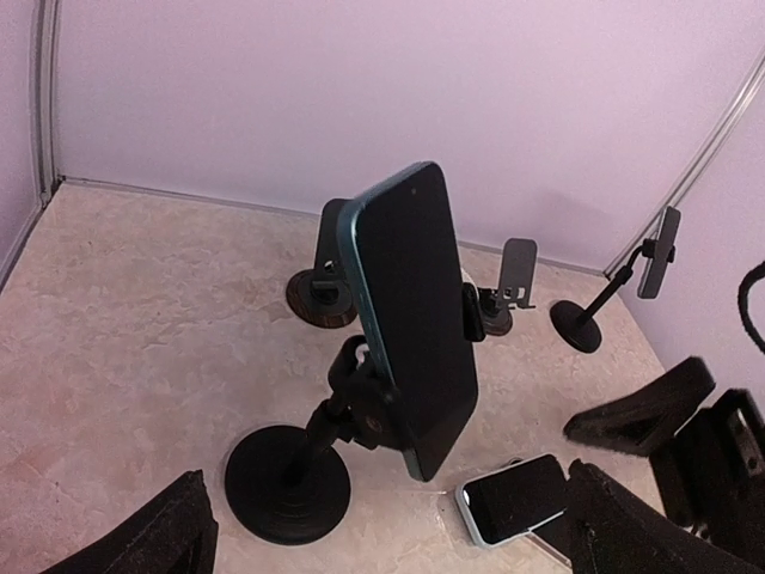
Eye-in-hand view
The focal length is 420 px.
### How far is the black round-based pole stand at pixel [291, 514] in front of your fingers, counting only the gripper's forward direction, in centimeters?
13.4 cm.

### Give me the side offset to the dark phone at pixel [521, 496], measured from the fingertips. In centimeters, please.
Right 14.5 cm.

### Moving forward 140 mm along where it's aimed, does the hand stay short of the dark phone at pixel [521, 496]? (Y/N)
Y.

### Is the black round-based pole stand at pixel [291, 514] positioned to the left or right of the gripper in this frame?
Left.

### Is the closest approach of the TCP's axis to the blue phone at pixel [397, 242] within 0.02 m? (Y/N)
N.

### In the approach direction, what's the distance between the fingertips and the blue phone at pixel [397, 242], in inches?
3.4 in.

